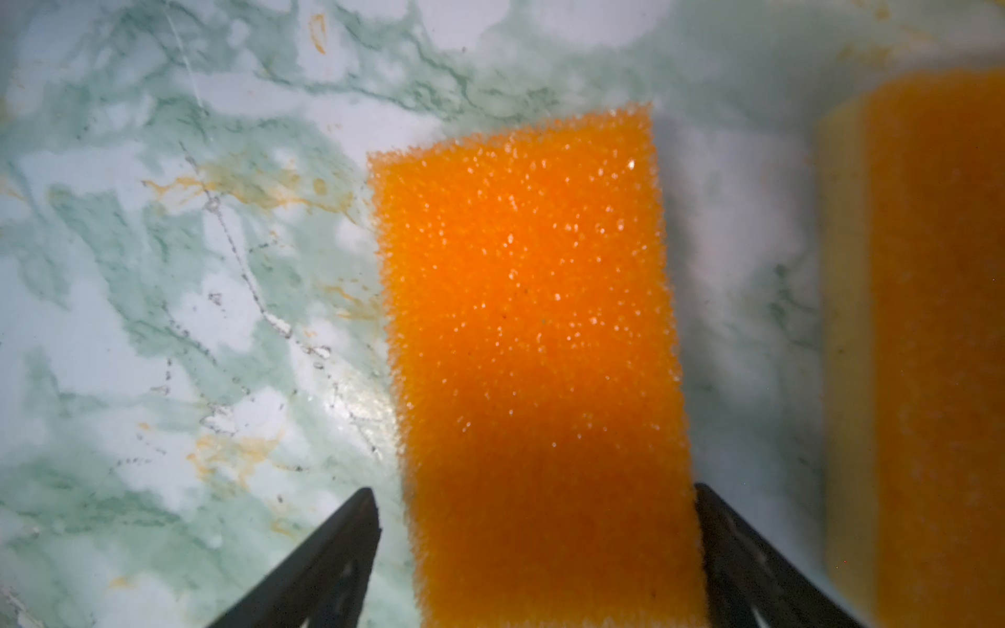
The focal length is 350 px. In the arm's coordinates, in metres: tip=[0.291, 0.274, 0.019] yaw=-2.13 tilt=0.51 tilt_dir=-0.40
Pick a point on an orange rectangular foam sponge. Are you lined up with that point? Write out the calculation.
Orange rectangular foam sponge: at (542, 424)
Spot straight below the gripper: (522, 508)
Gap right in the image ≈ 0.006 m
Gap up in the image ≈ 0.025 m
Image right, in the arm's axes = (cos(yaw), sin(yaw)) = (cos(-2.13), sin(-2.13)) = (-0.531, -0.848)
Image up, in the arm's axes = (-sin(yaw), cos(yaw)) = (0.848, -0.531)
Move = gap right * image right + gap up * image up = 0.006 * (-0.531, -0.848) + 0.025 * (0.848, -0.531) = (0.018, -0.018) m
New position = tip + move = (0.291, 0.274) + (0.018, -0.018) = (0.309, 0.256) m
Length of the move = sqrt(0.018^2 + (-0.018)^2) = 0.025 m
Lined up (within 0.02 m)? 0.025 >= 0.02, so no
